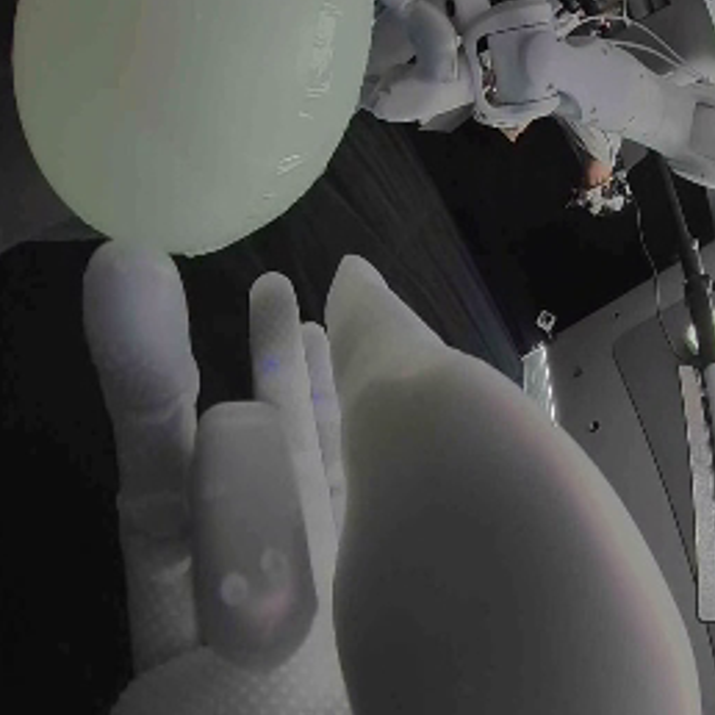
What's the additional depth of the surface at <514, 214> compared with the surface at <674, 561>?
about 1.55 m
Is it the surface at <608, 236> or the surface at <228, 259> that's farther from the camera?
the surface at <608, 236>
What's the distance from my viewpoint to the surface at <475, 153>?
about 2.53 m
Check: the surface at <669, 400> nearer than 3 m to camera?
yes
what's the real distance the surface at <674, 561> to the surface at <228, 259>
about 1.74 m
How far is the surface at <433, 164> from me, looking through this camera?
about 2.68 m
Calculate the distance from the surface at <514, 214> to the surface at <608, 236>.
about 0.72 m
